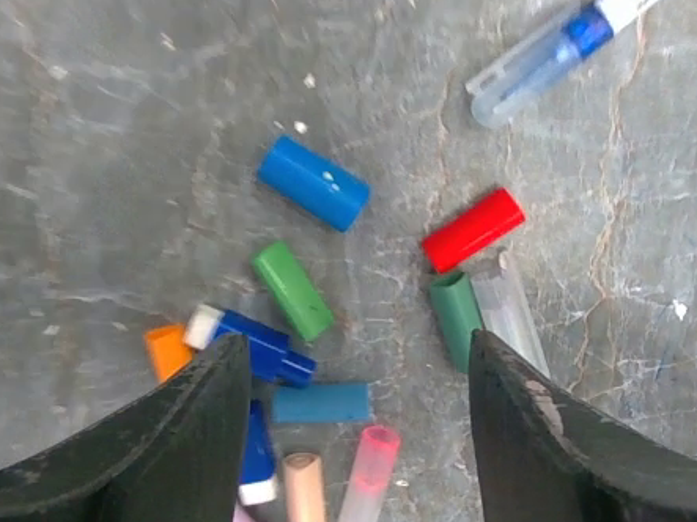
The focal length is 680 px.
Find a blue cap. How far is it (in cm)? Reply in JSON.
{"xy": [302, 173], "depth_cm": 19.2}
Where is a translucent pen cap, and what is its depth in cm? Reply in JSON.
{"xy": [381, 441], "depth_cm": 21.8}
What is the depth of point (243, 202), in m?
0.207
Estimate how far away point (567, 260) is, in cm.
21.2
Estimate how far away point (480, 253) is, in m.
0.210
